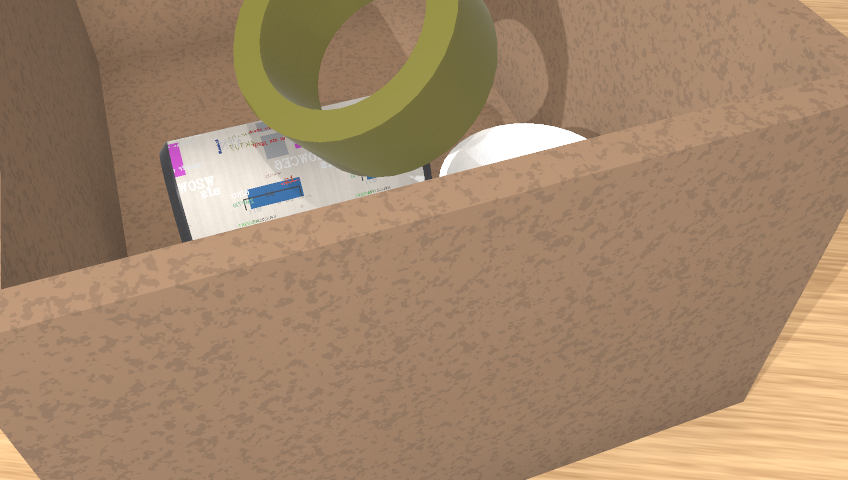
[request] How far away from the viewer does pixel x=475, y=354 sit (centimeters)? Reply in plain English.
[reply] Its depth is about 24.7 cm.
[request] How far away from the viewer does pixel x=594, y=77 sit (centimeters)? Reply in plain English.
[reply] Its depth is about 37.9 cm.
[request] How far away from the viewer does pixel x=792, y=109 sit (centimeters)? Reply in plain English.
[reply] Its depth is about 22.3 cm.
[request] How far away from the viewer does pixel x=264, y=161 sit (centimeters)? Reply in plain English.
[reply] Its depth is about 36.6 cm.
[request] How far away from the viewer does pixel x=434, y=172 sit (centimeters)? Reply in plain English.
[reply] Its depth is about 45.3 cm.
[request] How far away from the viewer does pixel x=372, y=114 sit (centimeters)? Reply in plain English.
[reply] Its depth is about 30.4 cm.
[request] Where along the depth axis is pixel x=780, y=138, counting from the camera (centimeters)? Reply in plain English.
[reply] Around 22.4 cm.
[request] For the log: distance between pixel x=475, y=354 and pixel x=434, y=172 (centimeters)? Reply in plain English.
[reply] It's about 21.9 cm.
